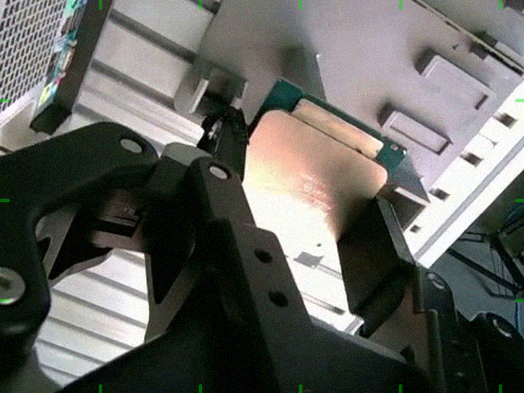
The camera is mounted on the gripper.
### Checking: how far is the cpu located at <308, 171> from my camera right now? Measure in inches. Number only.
5.9

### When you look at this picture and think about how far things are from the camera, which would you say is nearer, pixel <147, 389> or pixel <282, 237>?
pixel <147, 389>

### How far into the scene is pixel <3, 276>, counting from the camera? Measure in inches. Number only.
2.6

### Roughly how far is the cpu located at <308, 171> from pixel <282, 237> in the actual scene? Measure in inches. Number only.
1.0

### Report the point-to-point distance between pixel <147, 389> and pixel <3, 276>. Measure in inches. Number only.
1.0

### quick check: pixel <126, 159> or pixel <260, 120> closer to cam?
pixel <126, 159>

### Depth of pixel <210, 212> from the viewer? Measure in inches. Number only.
3.9

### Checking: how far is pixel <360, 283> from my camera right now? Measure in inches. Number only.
5.6

